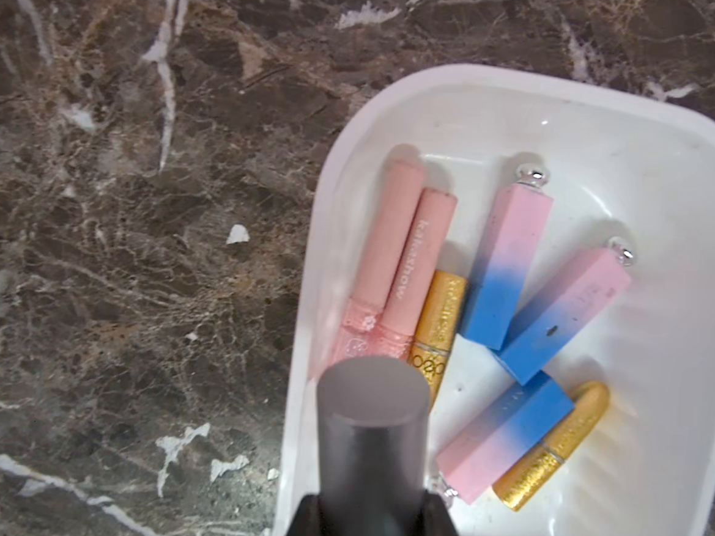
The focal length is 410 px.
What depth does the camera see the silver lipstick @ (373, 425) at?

7.1 cm

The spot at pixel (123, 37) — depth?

18.7 cm

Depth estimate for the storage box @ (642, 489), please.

17.5 cm

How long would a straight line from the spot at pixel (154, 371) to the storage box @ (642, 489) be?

23.1 cm

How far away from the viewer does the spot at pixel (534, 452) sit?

19.7 cm

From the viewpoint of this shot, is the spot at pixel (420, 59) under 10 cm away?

no

